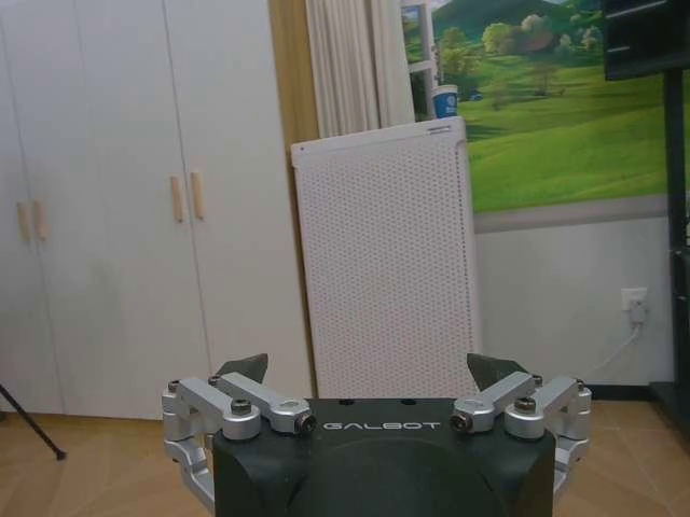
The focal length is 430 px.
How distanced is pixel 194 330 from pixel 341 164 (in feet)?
2.705

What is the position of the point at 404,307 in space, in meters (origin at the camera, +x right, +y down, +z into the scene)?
(0.182, 0.134, 1.345)

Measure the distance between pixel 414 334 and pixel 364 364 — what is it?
200 mm

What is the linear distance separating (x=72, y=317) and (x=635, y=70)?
7.359ft

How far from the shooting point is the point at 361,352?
55.47 inches

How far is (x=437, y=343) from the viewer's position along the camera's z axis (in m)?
1.327

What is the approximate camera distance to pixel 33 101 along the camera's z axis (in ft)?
5.526

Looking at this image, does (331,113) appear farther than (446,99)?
Yes

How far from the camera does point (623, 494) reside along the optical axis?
3.625 ft

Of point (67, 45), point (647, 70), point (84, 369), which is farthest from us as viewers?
point (84, 369)

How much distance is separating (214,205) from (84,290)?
71.8cm

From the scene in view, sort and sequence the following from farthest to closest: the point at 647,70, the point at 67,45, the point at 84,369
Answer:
the point at 84,369 > the point at 67,45 > the point at 647,70

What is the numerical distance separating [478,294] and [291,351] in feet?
2.155

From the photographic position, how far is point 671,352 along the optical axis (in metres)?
1.560

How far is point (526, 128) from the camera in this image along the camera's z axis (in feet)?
5.318

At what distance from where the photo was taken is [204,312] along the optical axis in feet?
5.142

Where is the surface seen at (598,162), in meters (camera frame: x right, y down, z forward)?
(0.931, -0.382, 1.559)

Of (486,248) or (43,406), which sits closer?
(486,248)

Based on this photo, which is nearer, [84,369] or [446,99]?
[446,99]

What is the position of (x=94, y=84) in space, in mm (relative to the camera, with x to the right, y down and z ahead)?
(-956, -684, 1589)

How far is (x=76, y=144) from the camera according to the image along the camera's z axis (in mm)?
1649

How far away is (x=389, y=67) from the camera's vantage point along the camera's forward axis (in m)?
1.624

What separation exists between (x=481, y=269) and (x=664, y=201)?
677 millimetres
